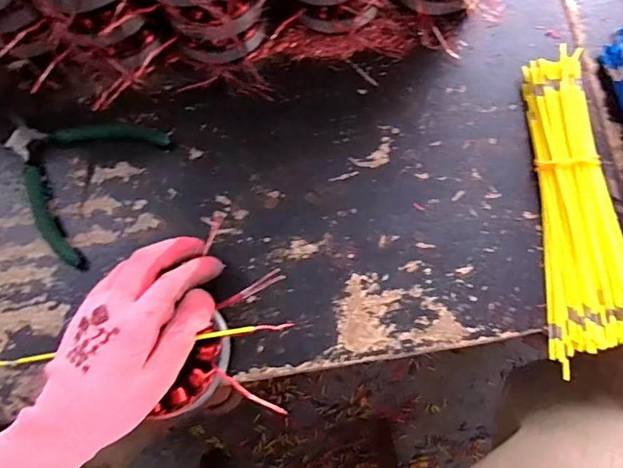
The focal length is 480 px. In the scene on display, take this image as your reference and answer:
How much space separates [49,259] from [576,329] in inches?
16.72

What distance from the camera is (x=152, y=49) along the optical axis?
0.44 m

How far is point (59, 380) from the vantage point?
319 mm

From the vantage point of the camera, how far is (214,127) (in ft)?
1.42

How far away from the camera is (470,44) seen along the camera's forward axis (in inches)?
16.65

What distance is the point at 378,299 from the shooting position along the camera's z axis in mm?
378

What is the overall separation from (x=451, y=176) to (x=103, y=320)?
28.1cm

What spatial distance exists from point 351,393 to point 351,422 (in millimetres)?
50

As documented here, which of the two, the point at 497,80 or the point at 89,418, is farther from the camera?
the point at 497,80

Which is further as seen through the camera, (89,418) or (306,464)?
(306,464)

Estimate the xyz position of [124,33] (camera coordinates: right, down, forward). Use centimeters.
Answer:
(-15.7, -17.1, 41.6)

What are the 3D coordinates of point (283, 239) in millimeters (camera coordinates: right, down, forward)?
(-23, 4, 403)

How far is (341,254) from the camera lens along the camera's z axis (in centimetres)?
39.0

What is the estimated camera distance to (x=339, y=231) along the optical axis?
396mm

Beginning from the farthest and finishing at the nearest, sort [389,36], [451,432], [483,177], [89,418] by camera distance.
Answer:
[451,432] > [389,36] > [483,177] > [89,418]

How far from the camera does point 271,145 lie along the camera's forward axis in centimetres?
42.5

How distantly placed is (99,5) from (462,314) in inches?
14.60

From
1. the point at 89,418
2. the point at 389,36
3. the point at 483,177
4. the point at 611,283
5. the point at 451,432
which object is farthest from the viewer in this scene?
the point at 451,432

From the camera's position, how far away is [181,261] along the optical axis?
0.35m

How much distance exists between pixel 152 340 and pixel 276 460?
0.66 meters

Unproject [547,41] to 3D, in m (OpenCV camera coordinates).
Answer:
(0.213, -0.173, 0.413)

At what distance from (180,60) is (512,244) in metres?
0.34
